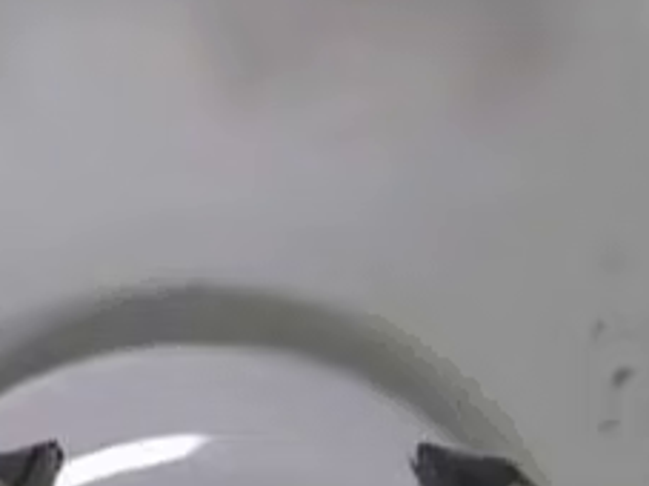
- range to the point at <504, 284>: 15.4 in
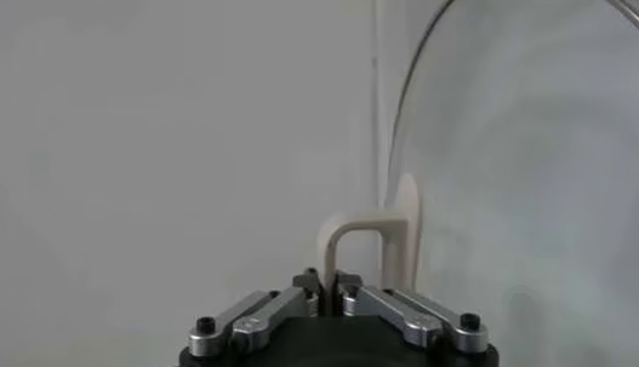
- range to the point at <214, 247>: 25.2 in
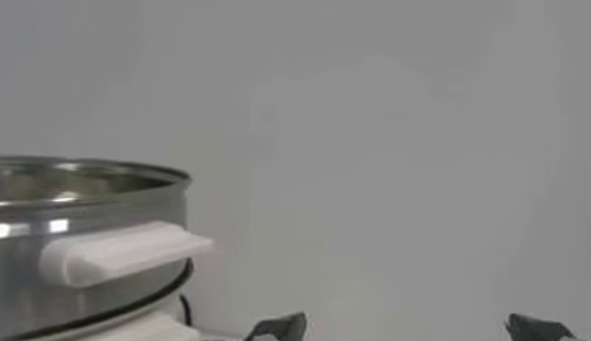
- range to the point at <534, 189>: 20.0 in
